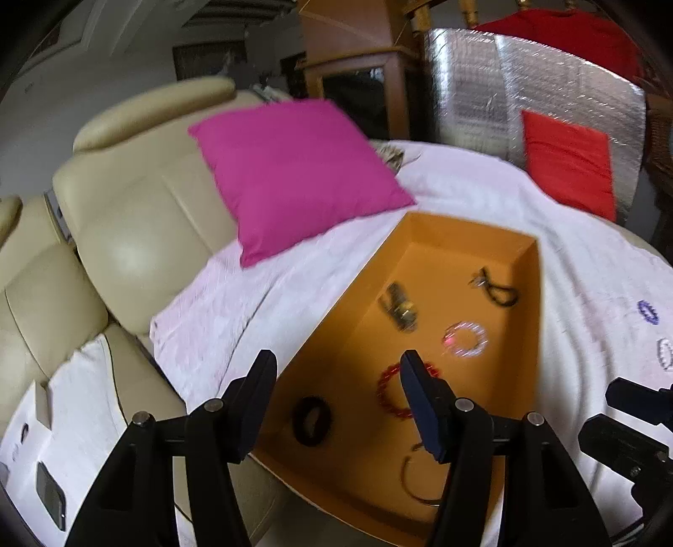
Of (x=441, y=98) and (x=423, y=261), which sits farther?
(x=441, y=98)

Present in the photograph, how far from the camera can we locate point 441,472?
163 millimetres

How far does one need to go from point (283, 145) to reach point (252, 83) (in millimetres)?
4268

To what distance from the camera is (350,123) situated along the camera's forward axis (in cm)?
54.3

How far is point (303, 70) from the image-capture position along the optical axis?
78.1 cm

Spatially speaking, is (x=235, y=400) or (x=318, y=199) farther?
(x=318, y=199)

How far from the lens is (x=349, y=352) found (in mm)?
274

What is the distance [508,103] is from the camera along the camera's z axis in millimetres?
644

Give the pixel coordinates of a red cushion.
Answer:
(568, 164)

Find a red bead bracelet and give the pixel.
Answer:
(389, 389)

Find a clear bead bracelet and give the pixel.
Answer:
(465, 339)

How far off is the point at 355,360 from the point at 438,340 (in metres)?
0.092

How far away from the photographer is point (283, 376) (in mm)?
206

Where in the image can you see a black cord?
(496, 288)

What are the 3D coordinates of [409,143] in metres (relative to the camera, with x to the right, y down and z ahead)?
(0.232, -0.460, 0.701)

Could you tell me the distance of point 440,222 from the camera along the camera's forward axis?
34.5 centimetres

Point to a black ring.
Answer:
(311, 421)

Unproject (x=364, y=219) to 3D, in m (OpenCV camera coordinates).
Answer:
(0.055, -0.137, 0.497)

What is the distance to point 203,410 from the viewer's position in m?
0.067

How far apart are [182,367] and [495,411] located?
404 mm

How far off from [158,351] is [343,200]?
0.436 m

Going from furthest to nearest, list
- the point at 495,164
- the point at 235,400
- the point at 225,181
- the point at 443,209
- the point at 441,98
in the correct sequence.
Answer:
the point at 441,98
the point at 495,164
the point at 443,209
the point at 225,181
the point at 235,400

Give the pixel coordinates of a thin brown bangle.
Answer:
(414, 480)
